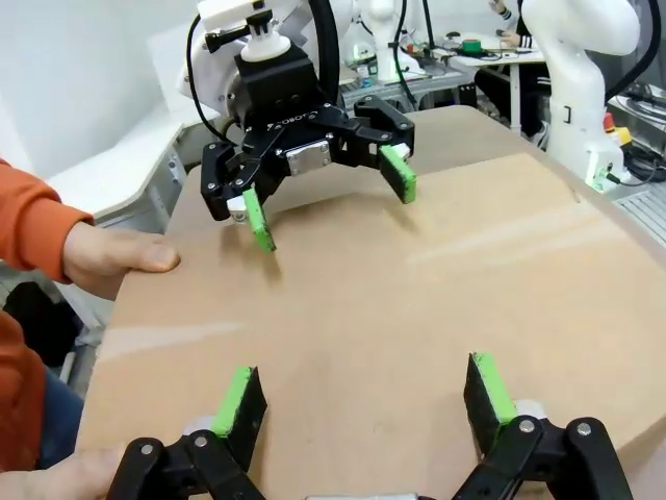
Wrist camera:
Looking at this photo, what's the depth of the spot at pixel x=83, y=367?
Approx. 1.566 m
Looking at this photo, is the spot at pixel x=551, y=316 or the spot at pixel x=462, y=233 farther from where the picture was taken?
The spot at pixel x=462, y=233
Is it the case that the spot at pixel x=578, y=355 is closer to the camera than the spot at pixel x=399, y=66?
Yes
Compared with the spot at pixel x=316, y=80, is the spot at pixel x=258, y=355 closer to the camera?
Yes
